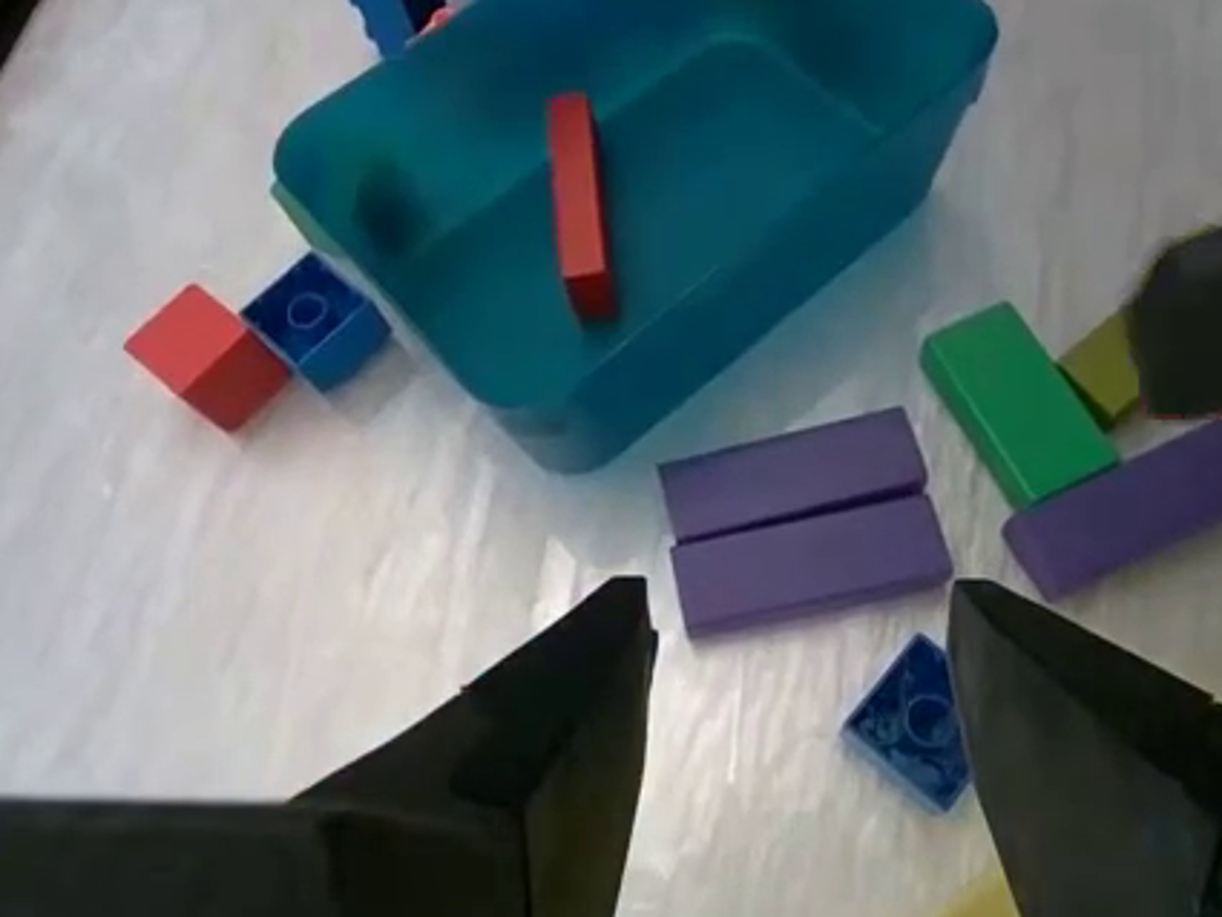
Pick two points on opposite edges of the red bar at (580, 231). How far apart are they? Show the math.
True span ≈ 8.1 cm
Endpoints: (565, 93), (591, 324)
Span in the image = √((591 − 565)² + (324 − 93)²) = 232 px
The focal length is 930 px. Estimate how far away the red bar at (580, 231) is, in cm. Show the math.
Depth = focal length × true span / span in the image = 930 × 8.1 / 232 = 32.5 cm
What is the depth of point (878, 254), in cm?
31.3
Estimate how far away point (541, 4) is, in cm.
29.7
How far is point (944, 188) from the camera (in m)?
0.322
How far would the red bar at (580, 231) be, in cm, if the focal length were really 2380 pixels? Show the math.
Depth = focal length × true span / span in the image = 2380 × 8.1 / 232 = 83.1 cm
